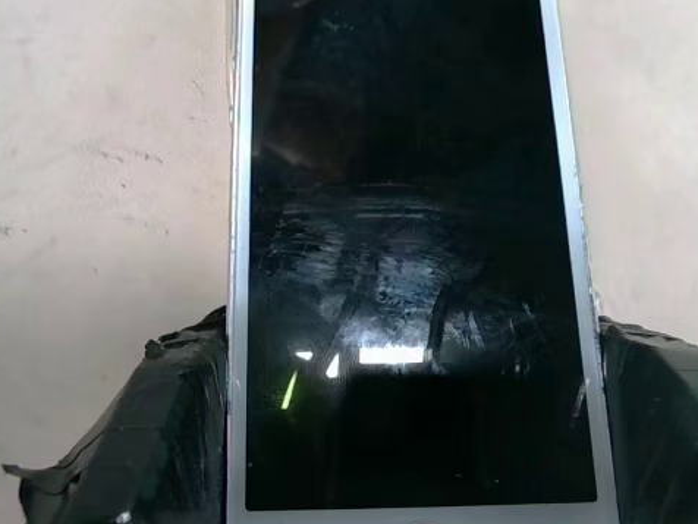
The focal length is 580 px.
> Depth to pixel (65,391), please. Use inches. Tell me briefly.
The range from the camera to pixel (65,391) is 4.1in.
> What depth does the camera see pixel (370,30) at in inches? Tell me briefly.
From where the picture was taken, pixel (370,30) is about 3.9in away.
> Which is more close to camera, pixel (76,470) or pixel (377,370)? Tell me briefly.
Looking at pixel (76,470) and pixel (377,370), the camera sits closer to pixel (76,470).
